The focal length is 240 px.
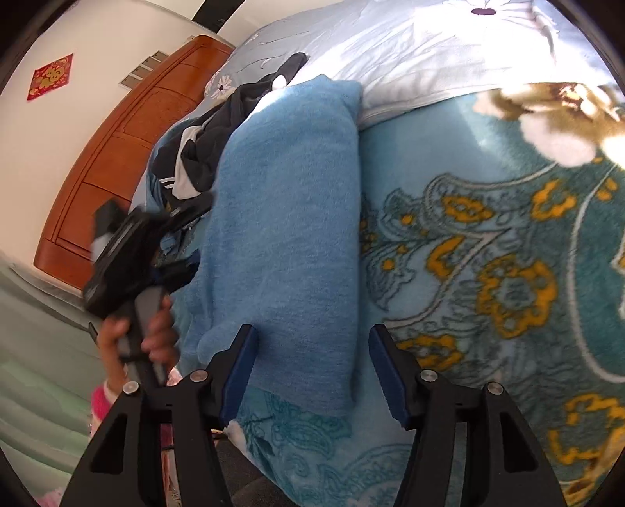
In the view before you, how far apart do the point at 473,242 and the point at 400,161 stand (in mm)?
77

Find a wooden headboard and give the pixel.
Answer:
(117, 148)

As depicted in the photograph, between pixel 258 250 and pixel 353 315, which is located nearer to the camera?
pixel 353 315

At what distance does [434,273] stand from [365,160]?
105mm

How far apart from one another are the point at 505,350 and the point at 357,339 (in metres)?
0.076

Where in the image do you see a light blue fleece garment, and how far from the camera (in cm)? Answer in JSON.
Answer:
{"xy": [289, 234], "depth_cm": 12.7}

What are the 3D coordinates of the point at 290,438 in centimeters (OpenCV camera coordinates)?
(-1.3, 11.2, 12.7)

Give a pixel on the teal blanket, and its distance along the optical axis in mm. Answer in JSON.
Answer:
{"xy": [488, 273], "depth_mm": 84}

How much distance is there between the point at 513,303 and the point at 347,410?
3.75 inches

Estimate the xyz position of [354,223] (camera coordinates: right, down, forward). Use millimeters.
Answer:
(23, -24, 125)

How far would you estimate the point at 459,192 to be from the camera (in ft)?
0.343

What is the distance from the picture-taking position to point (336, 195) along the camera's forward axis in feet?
0.412

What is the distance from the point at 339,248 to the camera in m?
0.118

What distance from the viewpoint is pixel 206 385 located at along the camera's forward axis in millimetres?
70

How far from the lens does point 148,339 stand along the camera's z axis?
0.564ft

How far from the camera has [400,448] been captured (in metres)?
0.083

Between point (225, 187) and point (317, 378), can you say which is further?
point (225, 187)

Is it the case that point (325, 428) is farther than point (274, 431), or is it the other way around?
point (274, 431)

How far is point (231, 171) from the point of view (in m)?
0.158

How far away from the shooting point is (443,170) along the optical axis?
114mm
